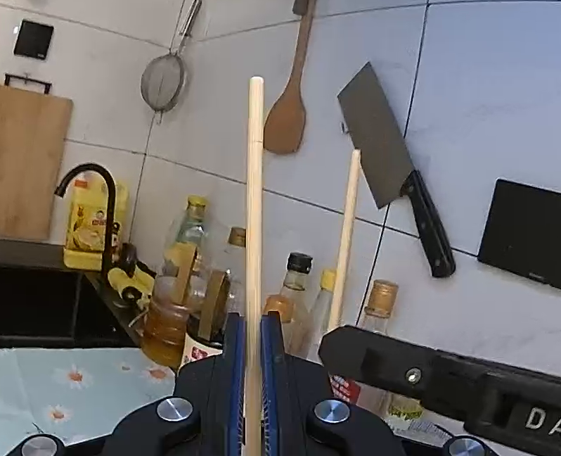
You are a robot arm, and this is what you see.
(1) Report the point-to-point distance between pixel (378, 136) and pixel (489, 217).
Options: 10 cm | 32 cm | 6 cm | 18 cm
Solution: 18 cm
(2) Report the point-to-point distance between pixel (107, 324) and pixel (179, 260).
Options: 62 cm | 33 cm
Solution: 33 cm
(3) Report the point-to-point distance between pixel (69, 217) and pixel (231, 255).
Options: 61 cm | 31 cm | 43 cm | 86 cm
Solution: 61 cm
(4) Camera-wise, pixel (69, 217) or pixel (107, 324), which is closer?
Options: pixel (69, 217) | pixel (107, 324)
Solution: pixel (107, 324)
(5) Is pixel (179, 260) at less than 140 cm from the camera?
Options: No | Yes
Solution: Yes
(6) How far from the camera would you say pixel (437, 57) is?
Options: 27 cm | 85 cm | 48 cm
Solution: 48 cm
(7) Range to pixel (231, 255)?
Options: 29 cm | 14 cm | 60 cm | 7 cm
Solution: 60 cm
